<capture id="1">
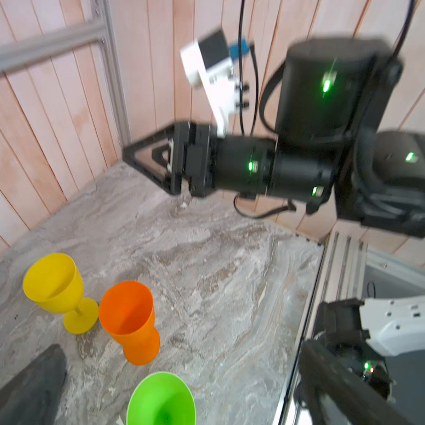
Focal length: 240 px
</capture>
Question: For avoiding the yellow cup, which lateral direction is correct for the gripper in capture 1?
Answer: Right

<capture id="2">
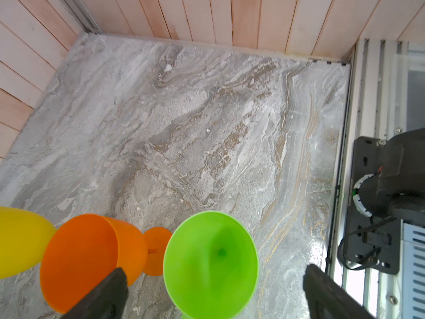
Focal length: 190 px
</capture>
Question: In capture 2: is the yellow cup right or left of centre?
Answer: Left

